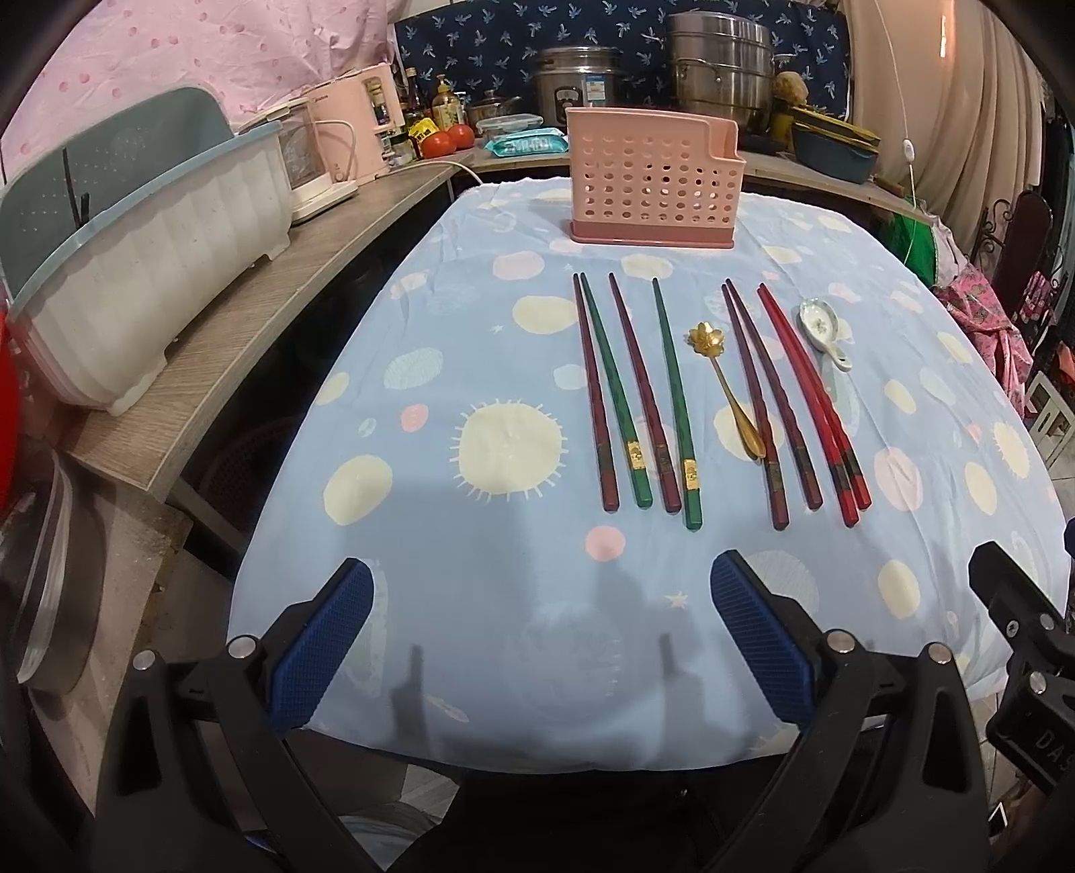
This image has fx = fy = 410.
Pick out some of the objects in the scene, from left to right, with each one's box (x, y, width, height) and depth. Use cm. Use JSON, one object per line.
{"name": "red tomato", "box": [421, 132, 35, 26], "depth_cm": 77.2}
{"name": "red tomato", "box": [446, 124, 29, 26], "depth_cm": 83.4}
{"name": "blue wet wipes pack", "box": [485, 128, 83, 29], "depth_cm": 69.2}
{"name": "pink plastic utensil basket", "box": [567, 108, 178, 140], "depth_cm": 34.1}
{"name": "dark red chopstick", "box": [573, 274, 46, 238], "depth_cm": 23.2}
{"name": "green chopstick", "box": [580, 273, 73, 235], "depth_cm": 21.0}
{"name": "dark red chopstick", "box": [609, 273, 73, 241], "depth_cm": 21.0}
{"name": "green chopstick", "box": [652, 277, 51, 254], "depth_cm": 19.7}
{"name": "gold spoon", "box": [688, 322, 78, 137], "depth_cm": 27.3}
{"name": "dark red chopstick", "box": [722, 283, 67, 248], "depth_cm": 19.6}
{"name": "dark red chopstick", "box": [726, 279, 97, 231], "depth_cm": 19.1}
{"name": "dark red chopstick", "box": [759, 284, 100, 243], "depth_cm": 18.6}
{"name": "dark red chopstick", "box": [759, 283, 112, 228], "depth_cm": 18.7}
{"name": "white ceramic spoon", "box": [799, 299, 53, 73], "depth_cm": 29.2}

